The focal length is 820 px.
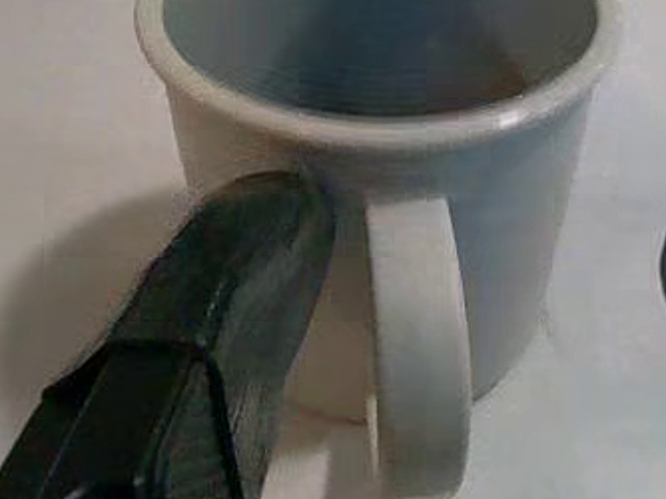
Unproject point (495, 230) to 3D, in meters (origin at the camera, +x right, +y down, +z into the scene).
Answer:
(0.027, -0.003, 0.134)

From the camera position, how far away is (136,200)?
223 millimetres

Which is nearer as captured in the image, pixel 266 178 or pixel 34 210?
pixel 266 178

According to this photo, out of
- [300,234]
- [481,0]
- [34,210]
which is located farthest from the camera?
[34,210]

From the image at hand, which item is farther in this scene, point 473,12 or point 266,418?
point 473,12

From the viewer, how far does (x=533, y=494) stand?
0.160 meters

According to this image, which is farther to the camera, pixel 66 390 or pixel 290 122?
pixel 290 122

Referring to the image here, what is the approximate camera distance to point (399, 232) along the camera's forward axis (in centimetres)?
11.5

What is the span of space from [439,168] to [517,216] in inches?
1.00

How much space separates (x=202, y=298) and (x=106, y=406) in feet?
0.040

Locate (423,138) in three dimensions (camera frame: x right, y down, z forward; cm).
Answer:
(1.3, -1.6, 11.3)

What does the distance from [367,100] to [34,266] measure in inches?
3.55

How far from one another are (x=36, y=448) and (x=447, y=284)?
0.195 feet

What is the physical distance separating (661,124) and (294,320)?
0.578 feet

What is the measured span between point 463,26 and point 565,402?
0.281ft

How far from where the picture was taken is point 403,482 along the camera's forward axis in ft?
0.382

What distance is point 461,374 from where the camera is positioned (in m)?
0.108

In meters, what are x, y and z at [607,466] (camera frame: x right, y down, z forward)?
(0.055, 0.043, 0.162)

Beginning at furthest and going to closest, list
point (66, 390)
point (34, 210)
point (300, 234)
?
point (34, 210)
point (300, 234)
point (66, 390)

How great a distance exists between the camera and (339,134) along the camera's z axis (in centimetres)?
11.4

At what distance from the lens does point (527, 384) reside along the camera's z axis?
0.176 m

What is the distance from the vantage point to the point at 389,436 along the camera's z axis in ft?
0.362

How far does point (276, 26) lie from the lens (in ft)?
0.583
